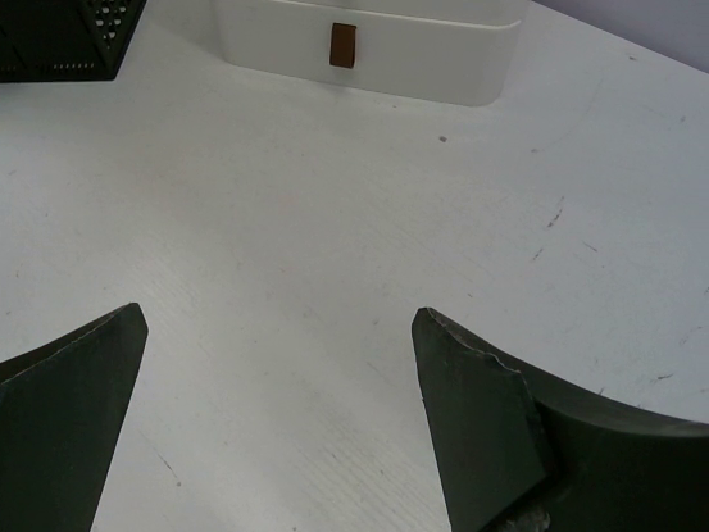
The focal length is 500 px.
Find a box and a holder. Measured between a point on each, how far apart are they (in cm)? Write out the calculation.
Box: pixel (401, 26), depth ≈ 39.6 cm
Holder: pixel (42, 26), depth ≈ 44.5 cm
Offset across the image ≈ 31.2 cm
Depth offset = 44.5 − 39.6 = 4.9 cm
Total distance = √(offset across the image² + depth offset²) = √(31.2² + 4.9²) = 31.6 cm
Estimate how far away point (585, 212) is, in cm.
37.3
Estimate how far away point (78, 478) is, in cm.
10.8
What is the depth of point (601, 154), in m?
0.40
